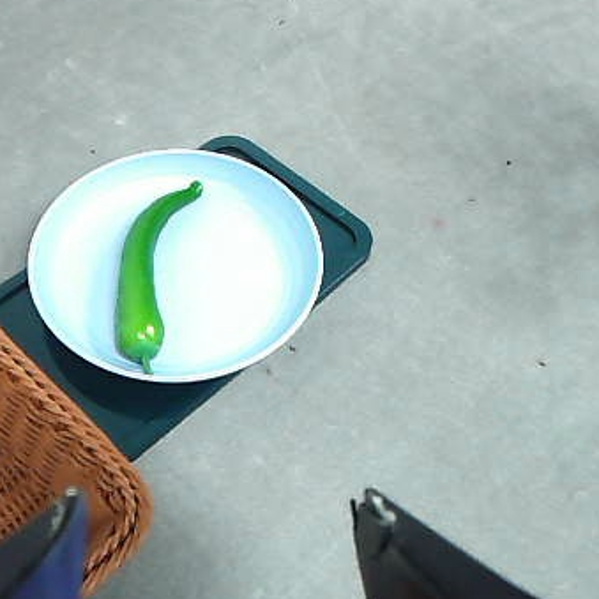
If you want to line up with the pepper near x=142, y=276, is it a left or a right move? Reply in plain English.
Horizontally, the pepper near x=142, y=276 is offset from the gripper to the left.
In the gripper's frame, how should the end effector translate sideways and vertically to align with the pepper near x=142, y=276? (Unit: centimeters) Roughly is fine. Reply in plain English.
The sideways and vertical offset from the gripper's axis to the pepper near x=142, y=276 is 6 cm left and 7 cm down.
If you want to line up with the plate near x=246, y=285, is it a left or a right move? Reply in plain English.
Horizontally, the plate near x=246, y=285 is offset from the gripper to the right.
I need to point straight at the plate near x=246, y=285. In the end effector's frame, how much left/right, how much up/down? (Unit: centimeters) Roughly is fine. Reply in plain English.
The sideways and vertical offset from the gripper's axis to the plate near x=246, y=285 is 2 cm right and 8 cm down.
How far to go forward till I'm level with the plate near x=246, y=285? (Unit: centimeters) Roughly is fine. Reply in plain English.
Along the gripper's pointing direction, the plate near x=246, y=285 lies ahead of the fingertips by 44 cm.
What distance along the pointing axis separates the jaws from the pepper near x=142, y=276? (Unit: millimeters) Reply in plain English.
Counting only the direction the gripper points, the pepper near x=142, y=276 is ahead of the jaw tips by 418 mm.
